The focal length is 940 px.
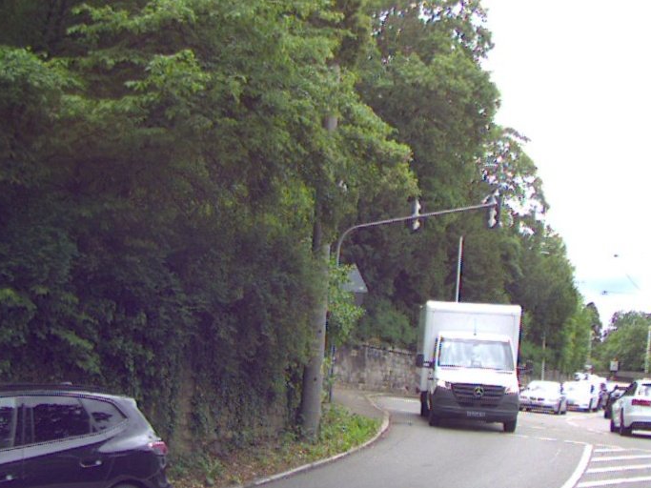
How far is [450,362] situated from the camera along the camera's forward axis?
928 inches

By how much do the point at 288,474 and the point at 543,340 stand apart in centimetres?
7094

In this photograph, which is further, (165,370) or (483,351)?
(483,351)

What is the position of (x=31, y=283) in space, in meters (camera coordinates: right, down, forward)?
(-3.21, 0.38, 9.99)

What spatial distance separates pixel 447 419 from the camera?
23093 mm

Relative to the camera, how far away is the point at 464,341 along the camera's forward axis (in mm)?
25494

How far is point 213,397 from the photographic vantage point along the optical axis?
14.4 metres

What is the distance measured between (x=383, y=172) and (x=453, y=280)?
42.9 metres

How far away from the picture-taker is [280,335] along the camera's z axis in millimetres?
15250

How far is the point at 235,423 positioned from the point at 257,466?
1.26 metres

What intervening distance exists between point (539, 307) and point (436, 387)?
58387 mm

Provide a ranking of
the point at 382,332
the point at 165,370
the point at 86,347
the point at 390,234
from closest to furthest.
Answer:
the point at 86,347 → the point at 165,370 → the point at 390,234 → the point at 382,332

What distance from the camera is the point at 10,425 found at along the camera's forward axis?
310 inches

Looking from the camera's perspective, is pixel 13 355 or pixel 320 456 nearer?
pixel 13 355

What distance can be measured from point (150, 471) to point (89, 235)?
3.72m

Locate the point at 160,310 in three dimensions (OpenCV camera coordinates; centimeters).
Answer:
(-214, 81, 1211)

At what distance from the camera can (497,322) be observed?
2566 centimetres

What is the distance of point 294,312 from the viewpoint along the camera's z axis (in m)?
15.7

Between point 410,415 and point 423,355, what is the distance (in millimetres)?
1628

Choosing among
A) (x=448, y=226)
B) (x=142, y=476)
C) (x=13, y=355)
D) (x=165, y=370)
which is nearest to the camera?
(x=142, y=476)

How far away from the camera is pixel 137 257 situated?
40.1 ft

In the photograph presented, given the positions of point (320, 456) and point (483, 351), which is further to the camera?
point (483, 351)

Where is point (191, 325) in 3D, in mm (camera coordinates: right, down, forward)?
(-1944, 1120, 13546)
